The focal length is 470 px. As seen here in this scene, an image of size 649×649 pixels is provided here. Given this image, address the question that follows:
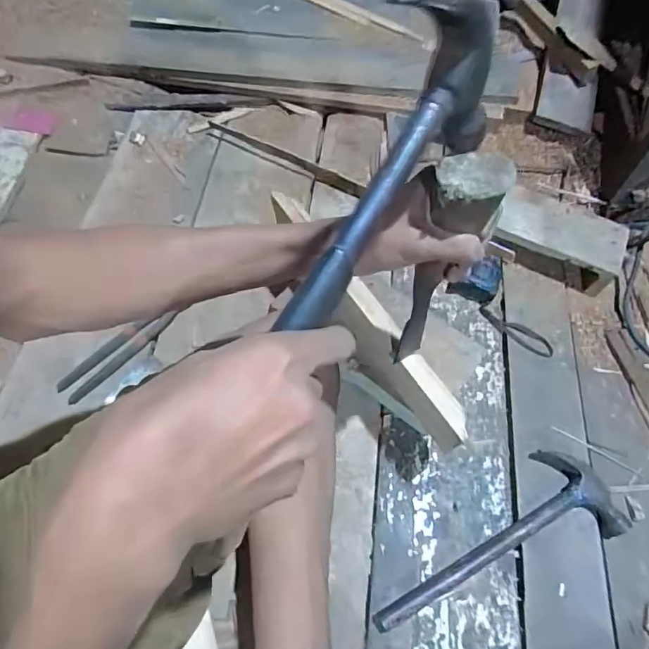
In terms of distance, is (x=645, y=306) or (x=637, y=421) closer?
(x=637, y=421)

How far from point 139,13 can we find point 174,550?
3.627 ft

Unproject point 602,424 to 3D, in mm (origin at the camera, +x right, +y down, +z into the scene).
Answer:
(389, 140, 658)

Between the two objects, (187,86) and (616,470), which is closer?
(616,470)

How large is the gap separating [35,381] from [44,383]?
0.041 ft

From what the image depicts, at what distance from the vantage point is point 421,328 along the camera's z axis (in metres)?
0.472

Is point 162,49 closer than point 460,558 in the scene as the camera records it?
No

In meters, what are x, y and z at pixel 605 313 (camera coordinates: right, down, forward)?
(0.440, -0.017, 0.740)

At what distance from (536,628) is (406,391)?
30.5cm

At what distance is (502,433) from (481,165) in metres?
0.457

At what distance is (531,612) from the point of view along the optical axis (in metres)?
0.549

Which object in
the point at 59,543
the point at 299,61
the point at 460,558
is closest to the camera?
the point at 59,543

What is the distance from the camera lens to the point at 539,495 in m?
0.608

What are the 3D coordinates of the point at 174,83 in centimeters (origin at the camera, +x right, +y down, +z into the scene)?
(-29.7, -47.7, 93.3)

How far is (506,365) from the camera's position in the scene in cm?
69.9

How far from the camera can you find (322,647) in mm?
433

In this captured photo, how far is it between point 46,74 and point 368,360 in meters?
0.872

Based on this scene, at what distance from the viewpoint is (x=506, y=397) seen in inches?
26.81

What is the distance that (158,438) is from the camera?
0.183 meters

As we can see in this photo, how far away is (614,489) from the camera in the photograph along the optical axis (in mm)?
614

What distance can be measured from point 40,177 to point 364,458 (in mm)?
750

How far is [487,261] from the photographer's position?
0.750m

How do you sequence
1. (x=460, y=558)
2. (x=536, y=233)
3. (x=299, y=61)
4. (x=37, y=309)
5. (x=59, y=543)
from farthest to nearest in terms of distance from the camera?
(x=299, y=61)
(x=536, y=233)
(x=460, y=558)
(x=37, y=309)
(x=59, y=543)
